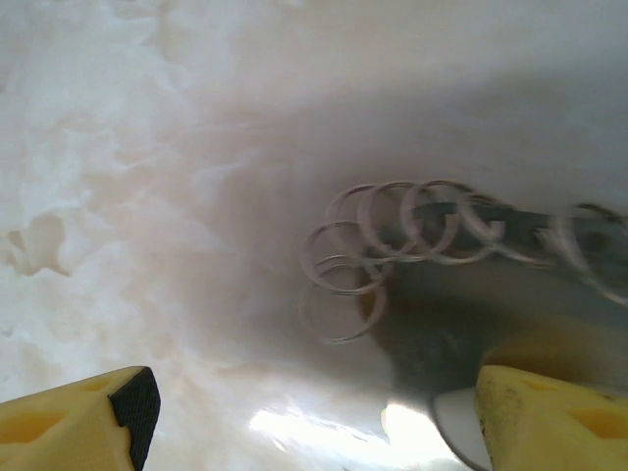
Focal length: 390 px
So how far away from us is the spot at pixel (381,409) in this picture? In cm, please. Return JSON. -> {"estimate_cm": 10.4}
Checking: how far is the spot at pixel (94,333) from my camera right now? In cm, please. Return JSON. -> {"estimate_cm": 15.1}
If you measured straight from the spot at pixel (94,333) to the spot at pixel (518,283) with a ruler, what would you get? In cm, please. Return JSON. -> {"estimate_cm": 15.0}
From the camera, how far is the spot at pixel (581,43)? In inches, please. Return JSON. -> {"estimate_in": 3.4}
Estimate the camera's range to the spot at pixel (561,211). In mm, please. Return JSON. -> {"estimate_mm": 87}
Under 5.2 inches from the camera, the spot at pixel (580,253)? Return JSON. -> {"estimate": true}
